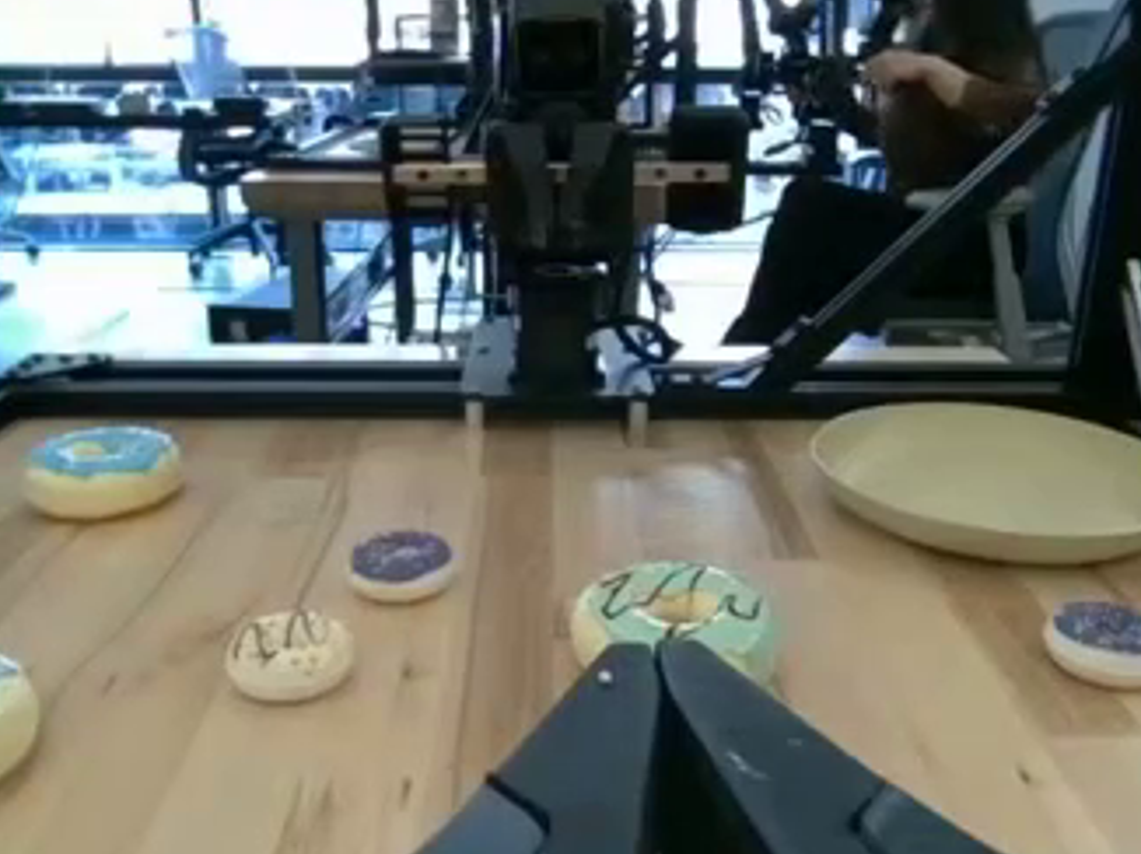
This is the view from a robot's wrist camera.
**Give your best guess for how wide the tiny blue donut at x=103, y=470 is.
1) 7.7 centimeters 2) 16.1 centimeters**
1

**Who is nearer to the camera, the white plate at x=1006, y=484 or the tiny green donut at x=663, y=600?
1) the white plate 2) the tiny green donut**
2

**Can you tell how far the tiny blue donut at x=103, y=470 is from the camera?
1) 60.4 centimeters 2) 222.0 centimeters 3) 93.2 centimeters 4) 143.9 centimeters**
1

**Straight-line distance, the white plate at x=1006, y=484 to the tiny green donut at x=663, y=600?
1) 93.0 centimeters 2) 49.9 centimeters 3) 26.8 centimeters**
3

